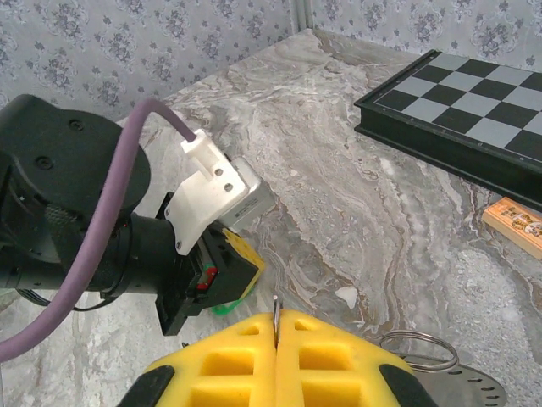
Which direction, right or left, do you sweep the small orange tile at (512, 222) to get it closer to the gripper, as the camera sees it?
left
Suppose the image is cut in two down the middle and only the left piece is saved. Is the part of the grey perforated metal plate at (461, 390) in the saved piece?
no
